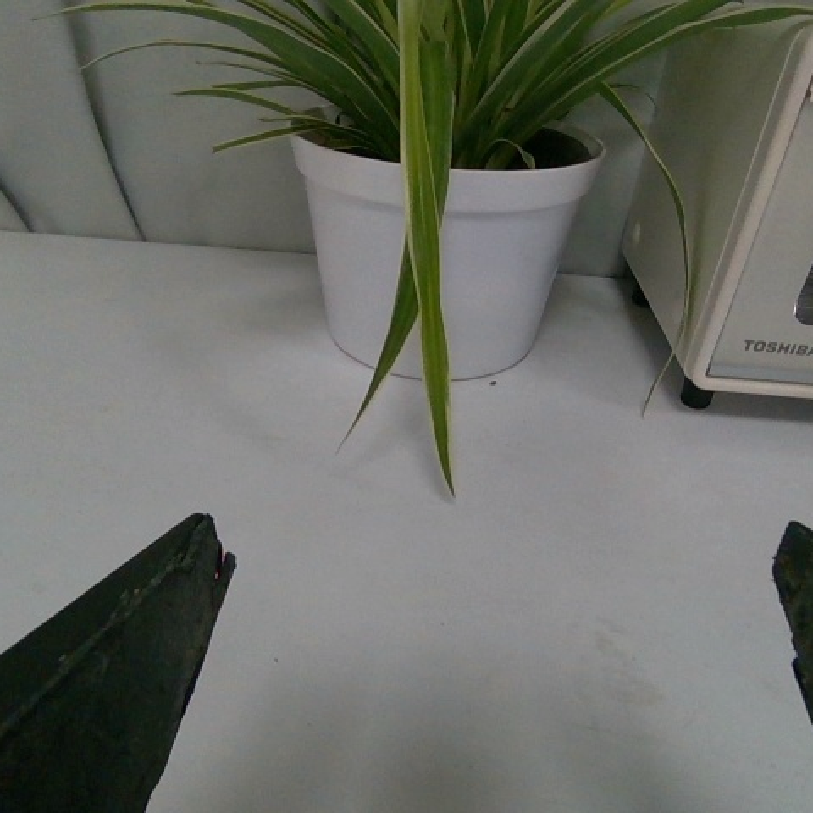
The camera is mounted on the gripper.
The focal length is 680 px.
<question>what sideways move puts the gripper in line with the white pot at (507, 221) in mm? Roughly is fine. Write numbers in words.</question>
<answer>right thirty-one millimetres</answer>
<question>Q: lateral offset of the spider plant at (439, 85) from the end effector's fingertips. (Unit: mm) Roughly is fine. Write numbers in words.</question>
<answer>left four millimetres</answer>
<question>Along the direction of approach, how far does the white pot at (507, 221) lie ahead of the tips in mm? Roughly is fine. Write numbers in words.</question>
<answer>two hundred sixty-four millimetres</answer>
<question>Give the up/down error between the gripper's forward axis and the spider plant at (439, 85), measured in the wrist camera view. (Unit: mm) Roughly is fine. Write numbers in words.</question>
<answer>up forty-six millimetres</answer>
